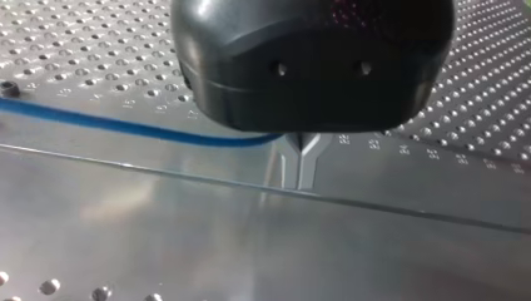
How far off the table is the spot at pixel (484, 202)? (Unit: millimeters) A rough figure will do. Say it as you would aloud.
zero millimetres

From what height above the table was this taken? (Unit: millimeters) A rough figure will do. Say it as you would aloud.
one hundred forty-nine millimetres

